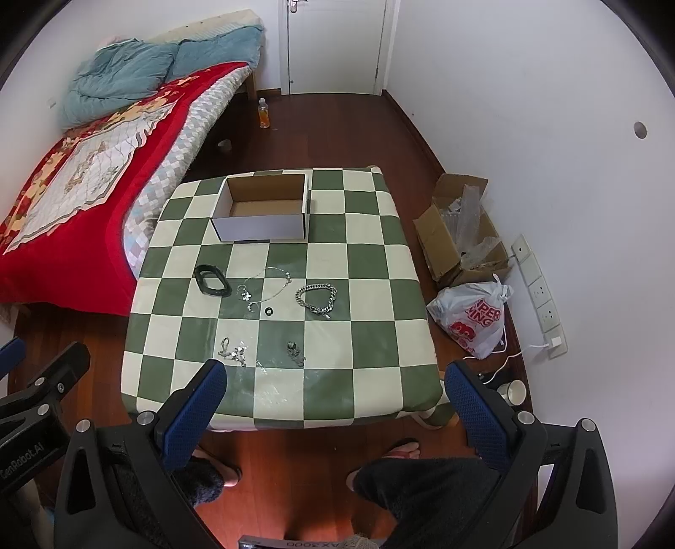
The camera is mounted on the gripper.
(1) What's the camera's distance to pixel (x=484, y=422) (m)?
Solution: 0.069 m
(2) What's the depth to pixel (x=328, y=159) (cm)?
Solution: 135.2 cm
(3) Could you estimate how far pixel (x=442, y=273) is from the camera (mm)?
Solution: 872 mm
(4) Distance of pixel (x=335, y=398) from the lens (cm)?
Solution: 36.4 cm
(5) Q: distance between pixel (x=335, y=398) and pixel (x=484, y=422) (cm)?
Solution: 32.3 cm
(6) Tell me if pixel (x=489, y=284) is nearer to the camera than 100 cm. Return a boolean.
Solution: True
